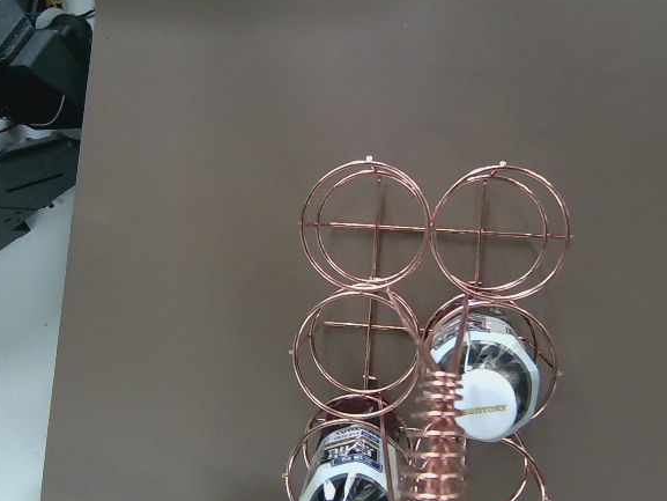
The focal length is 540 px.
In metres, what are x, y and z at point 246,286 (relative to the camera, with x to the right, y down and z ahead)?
(-0.078, 0.032, 0.488)

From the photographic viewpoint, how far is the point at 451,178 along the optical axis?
45.8 centimetres

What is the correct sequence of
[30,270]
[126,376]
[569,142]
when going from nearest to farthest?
[569,142] → [126,376] → [30,270]

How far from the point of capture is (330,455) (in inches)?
13.24

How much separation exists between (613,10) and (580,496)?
0.404 m

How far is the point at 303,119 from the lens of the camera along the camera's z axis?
1.563 ft

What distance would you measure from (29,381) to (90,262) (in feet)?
0.767

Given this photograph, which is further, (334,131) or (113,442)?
(113,442)

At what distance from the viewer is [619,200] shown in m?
0.437

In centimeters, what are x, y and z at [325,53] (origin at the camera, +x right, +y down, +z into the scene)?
(-0.7, -17.2, 47.2)

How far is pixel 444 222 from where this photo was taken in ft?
1.509

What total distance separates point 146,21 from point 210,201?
17.6cm

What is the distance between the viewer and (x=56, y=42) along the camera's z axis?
0.500 meters

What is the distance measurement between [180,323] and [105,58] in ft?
0.835

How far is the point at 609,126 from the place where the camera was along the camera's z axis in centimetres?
43.7

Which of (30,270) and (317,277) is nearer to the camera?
(317,277)

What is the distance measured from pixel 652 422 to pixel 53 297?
625mm

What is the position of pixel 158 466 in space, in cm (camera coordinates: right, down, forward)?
(-16.3, 20.3, 50.5)

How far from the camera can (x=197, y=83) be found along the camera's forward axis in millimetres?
490

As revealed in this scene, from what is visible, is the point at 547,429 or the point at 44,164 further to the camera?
the point at 44,164

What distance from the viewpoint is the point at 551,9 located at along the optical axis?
1.451 ft

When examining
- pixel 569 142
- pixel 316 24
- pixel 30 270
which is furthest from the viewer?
pixel 30 270

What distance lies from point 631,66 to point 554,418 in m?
0.297
